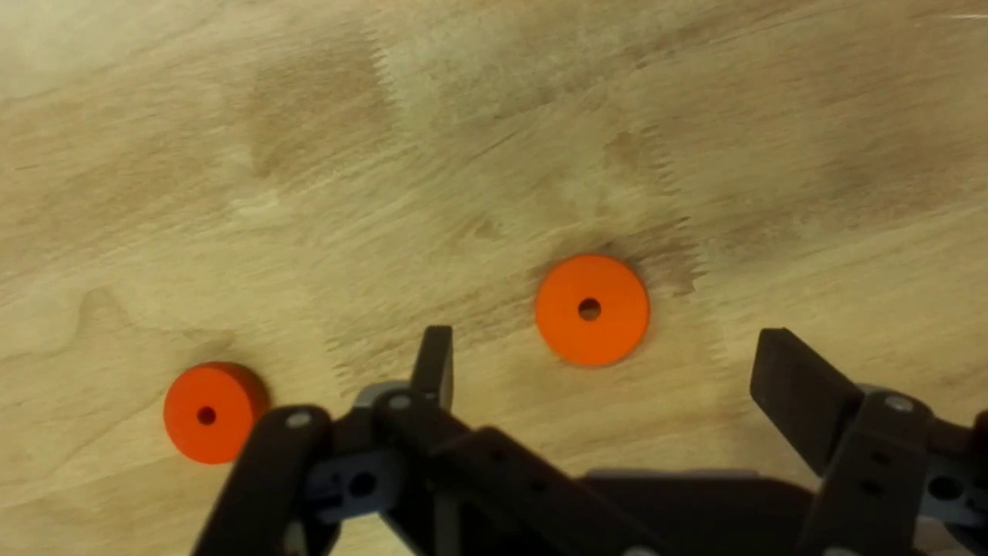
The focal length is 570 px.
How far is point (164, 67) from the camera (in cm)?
21.2
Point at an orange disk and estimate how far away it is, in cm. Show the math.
Position in the image: (591, 300)
Edges: (536, 310), (649, 310)
Size in pixels = 649 - 536 = 113 px
True size ≈ 3.6 cm
Distance = focal length · true size / size in pixels = 570 · 3.6 / 113 = 18.2 cm
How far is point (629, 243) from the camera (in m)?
0.192
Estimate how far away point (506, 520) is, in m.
0.081
